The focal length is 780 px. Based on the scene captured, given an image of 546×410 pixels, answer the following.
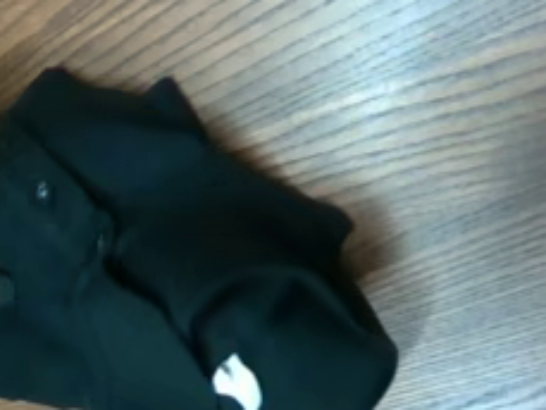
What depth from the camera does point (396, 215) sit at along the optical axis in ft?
1.29

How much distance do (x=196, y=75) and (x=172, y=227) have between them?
8.3 cm

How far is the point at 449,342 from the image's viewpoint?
402 mm

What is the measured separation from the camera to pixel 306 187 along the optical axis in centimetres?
40.2

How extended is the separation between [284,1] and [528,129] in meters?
0.13

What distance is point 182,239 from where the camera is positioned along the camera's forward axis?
0.38m

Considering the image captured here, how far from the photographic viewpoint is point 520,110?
366mm

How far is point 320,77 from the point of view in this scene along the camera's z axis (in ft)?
1.27

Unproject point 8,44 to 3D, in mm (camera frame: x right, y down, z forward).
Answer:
(-152, -93, 427)

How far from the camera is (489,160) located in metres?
0.38

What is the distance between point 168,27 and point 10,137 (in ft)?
0.33

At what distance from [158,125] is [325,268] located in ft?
0.36

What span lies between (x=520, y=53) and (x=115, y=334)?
0.23m

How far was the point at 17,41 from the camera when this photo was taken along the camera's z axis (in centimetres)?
42.5

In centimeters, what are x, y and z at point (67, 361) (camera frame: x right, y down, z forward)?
(-10.9, 8.2, 40.5)

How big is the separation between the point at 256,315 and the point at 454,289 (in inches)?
4.02

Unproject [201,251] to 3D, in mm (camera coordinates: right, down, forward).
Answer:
(-35, 22, 370)

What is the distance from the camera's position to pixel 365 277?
0.41 m

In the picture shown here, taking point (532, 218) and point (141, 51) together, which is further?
point (141, 51)
